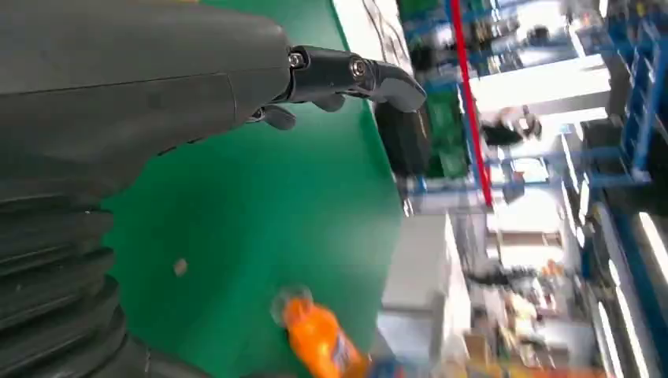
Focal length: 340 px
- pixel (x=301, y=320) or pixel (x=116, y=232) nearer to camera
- pixel (x=116, y=232)
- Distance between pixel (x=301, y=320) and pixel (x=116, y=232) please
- around 10.7 inches
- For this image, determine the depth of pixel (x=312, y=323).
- around 18.7 inches
